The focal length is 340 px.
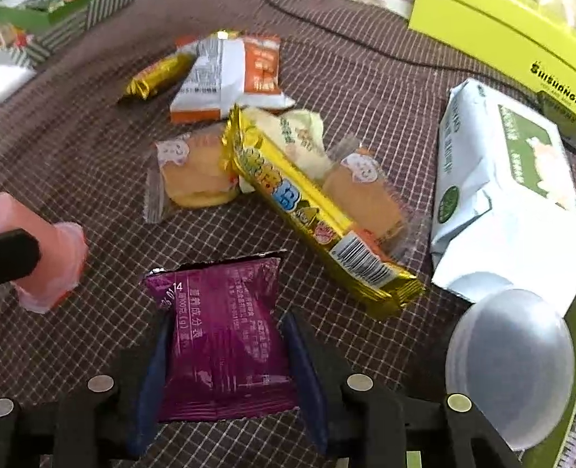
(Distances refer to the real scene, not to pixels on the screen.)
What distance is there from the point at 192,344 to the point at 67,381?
10.3cm

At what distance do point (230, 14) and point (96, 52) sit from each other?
0.525ft

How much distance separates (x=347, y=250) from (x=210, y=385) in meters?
0.09

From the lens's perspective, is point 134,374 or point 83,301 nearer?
point 134,374

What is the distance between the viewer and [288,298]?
0.18 m

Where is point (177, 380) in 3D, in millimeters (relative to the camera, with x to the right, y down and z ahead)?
(-34, 48, 99)

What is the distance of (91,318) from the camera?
0.16m

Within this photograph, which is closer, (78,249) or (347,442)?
(347,442)

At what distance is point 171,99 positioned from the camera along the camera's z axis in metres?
0.25

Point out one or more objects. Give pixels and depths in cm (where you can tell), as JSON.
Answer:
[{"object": "clear dome lid", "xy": [510, 368]}, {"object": "wipes pack", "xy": [499, 179], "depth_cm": 15.2}, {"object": "orange-white packet", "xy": [227, 74], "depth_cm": 20.8}, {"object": "purple snack packet", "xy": [224, 335], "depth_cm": 10.6}, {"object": "long yellow bar", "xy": [310, 207], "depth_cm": 16.1}]

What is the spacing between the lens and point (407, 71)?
0.967 ft

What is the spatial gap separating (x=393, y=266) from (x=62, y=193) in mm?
215

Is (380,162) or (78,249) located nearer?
(78,249)

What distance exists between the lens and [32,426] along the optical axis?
5.4 centimetres

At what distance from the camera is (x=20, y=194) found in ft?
0.65

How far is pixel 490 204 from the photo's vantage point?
15.3 centimetres

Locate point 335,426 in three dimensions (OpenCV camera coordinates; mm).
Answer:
(13, 44, 70)

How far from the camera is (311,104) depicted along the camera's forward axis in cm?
26.0
